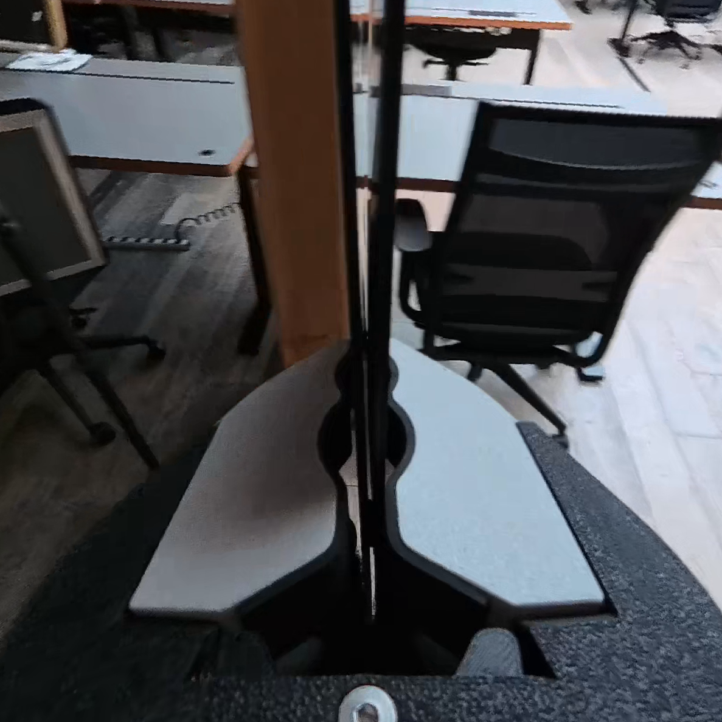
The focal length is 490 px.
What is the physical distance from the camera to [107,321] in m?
1.921

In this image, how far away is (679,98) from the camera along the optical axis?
393.2 cm

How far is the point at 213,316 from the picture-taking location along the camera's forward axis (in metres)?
1.959

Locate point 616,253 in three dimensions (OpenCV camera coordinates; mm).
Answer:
(550, -229, 1059)

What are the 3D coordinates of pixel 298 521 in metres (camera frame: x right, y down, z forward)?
(-0.010, 0.025, 0.075)

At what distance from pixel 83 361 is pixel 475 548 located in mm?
1031

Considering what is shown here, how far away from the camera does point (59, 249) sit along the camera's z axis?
2.844 ft

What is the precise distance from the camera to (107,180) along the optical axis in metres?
2.729

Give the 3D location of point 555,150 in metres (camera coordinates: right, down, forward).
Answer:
(0.324, -0.351, 0.831)

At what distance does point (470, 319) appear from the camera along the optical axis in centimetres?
121.3

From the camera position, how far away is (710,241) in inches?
95.69

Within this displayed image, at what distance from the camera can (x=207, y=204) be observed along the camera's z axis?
102.07 inches

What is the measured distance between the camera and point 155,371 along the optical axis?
1746 mm
